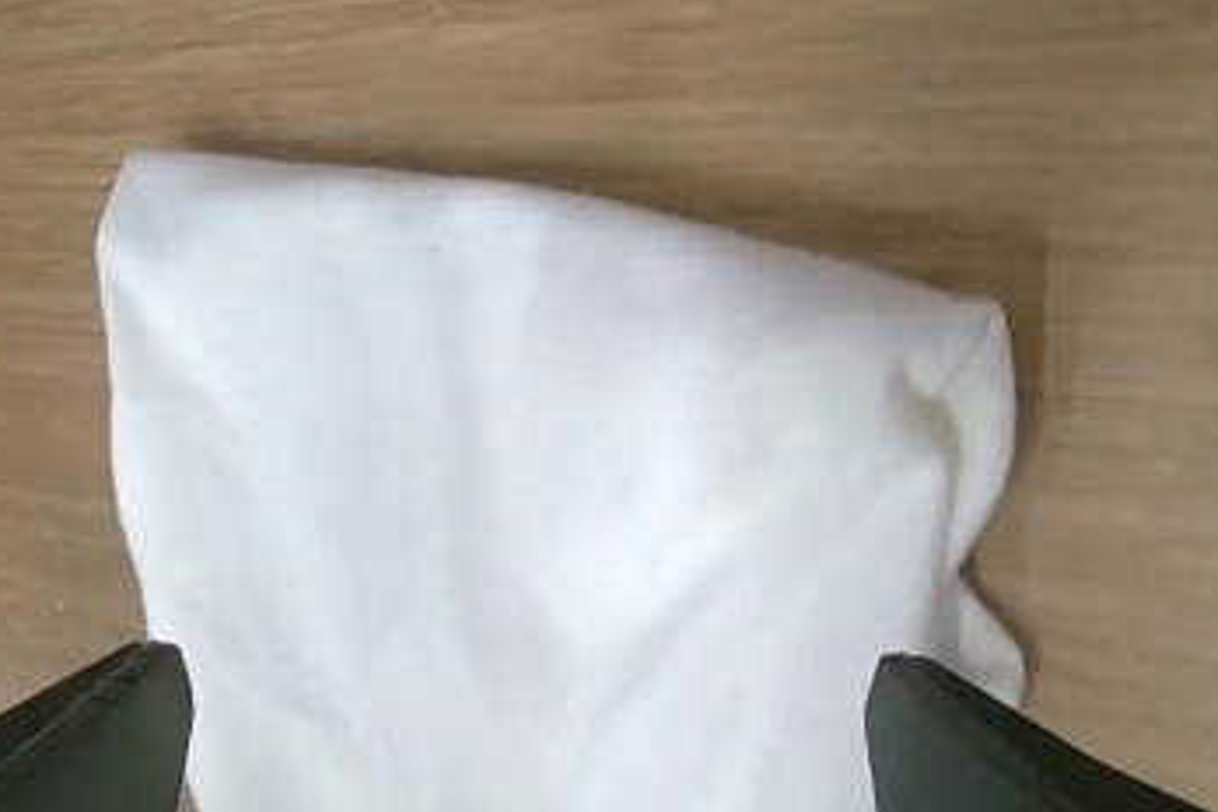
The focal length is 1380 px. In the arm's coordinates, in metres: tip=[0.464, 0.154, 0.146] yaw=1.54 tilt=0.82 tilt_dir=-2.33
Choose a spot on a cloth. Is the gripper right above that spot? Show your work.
Cloth: pixel (544, 512)
Spot straight below the gripper: (935, 430)
Error right in the picture ≈ -0.075 m
Error up in the picture ≈ -0.031 m
Picture right, in the arm's axes = (cos(yaw), sin(yaw)) = (cos(1.54), sin(1.54)) = (0.031, 1.000)
Picture up, in the arm's axes = (-sin(yaw), cos(yaw)) = (-1.000, 0.031)
Move = error right · picture right + error up · picture up = -0.075 · (0.031, 1.000) + (-0.031) · (-1.000, 0.031) = (0.029, -0.076) m
Goal = tip + move = (0.464, 0.154) + (0.029, -0.076) = (0.493, 0.078) m
Distance to move = √(0.029² + (-0.076)²) = 0.081 m
Lined up (within 0.02 m)? 0.081 ≥ 0.02, so no
